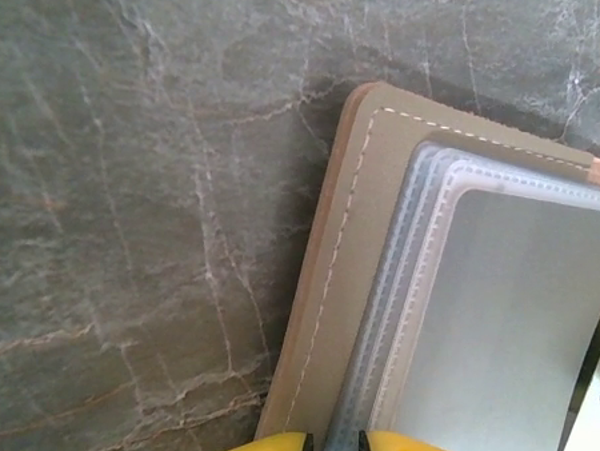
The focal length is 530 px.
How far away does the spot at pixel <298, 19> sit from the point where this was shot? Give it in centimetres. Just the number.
7.7
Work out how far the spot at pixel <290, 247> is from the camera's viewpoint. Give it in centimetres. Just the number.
8.5
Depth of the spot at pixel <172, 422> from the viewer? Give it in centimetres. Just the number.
8.4
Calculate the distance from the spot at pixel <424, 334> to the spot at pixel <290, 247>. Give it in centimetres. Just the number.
3.0
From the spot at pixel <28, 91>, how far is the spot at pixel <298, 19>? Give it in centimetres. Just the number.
3.7
